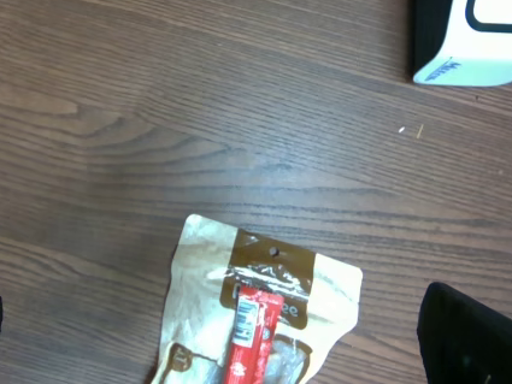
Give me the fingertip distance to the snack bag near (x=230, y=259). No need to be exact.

0.23 m

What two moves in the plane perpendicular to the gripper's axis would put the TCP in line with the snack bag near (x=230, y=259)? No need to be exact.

right by 0.02 m; down by 0.13 m

